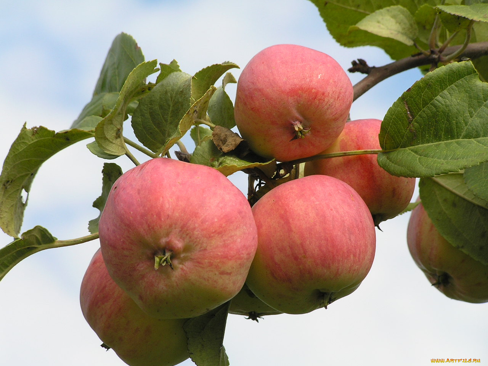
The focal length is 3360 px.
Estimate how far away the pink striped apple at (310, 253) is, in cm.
165.2
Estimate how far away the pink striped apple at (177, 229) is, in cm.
162.4
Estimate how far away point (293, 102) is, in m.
1.666
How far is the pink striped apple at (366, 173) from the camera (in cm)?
169.7
